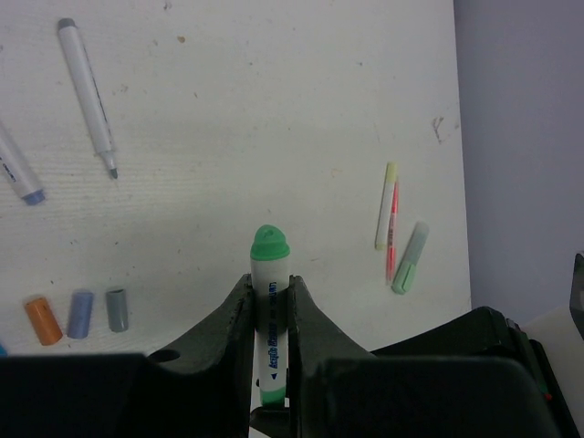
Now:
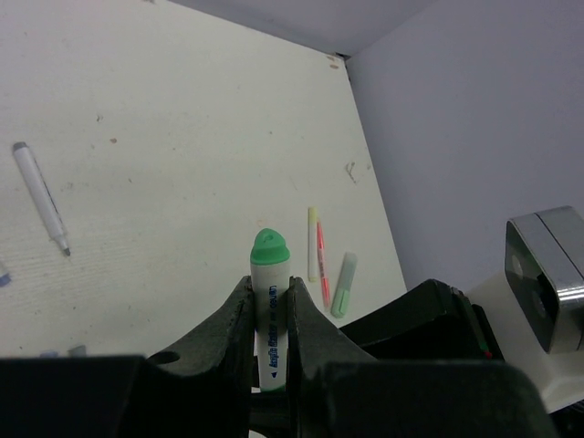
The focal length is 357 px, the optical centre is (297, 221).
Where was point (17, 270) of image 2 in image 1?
[54, 187]
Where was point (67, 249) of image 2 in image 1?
[114, 170]
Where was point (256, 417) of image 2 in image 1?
moved
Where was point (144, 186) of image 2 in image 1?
[211, 105]
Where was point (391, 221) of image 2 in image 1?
[467, 193]
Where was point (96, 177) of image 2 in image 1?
[156, 83]
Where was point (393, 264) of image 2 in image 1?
[462, 242]
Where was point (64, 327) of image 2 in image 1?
[103, 264]
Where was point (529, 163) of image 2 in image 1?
out of view
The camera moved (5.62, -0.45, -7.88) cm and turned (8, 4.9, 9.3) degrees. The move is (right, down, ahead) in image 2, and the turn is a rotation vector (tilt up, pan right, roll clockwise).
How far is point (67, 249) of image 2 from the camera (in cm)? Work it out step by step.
Same point in image 1: (114, 170)
Lens distortion: small
Without the rotation = (114, 170) rotated by (-8, -4.9, -9.3) degrees = (72, 253)
Parallax in x = 72 - 67 = 5 px, too small to triangulate
Depth by eye ~ 33.1 cm
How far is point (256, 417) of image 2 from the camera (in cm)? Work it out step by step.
Same point in image 1: it moved, so can't triangulate
Depth by eye ~ 17.0 cm
